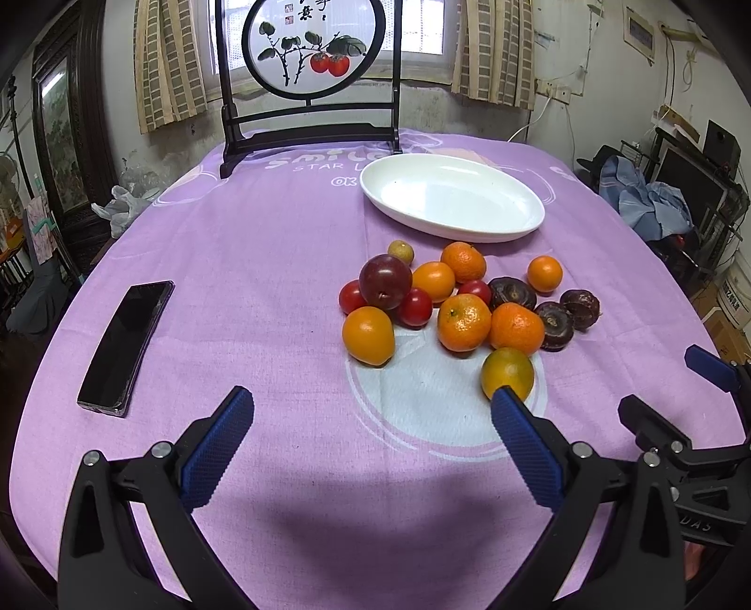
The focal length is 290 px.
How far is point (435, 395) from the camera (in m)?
0.191
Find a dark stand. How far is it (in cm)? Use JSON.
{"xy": [312, 71], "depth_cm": 40.1}
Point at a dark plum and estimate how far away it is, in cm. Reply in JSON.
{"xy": [385, 280], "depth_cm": 19.9}
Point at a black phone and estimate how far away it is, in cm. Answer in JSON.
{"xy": [125, 347], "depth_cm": 20.2}
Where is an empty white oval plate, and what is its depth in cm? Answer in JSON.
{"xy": [451, 197], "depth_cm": 38.2}
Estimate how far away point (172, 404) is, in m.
0.177
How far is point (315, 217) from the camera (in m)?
0.344
